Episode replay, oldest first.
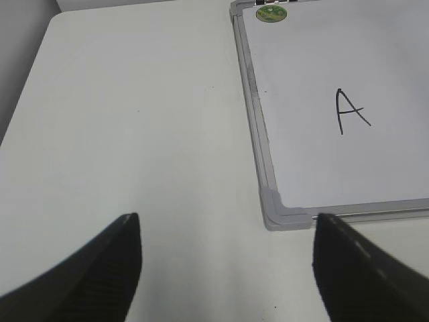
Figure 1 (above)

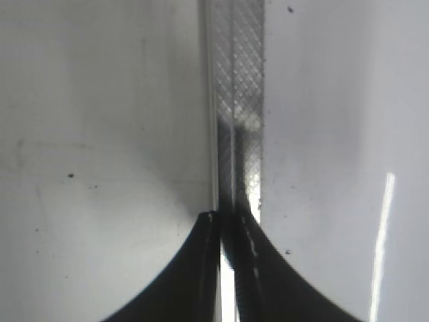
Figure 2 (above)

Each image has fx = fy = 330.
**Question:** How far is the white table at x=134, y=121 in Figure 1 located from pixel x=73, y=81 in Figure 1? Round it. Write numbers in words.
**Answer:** fourteen centimetres

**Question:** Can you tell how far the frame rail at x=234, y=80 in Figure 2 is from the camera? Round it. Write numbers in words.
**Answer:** eleven centimetres

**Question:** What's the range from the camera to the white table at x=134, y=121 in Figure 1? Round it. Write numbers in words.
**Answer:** forty-seven centimetres

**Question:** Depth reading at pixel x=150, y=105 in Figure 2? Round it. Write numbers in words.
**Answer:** eleven centimetres

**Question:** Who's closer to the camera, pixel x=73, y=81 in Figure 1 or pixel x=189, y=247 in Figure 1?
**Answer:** pixel x=189, y=247 in Figure 1

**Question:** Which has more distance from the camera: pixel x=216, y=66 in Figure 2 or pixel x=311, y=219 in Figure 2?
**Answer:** pixel x=311, y=219 in Figure 2

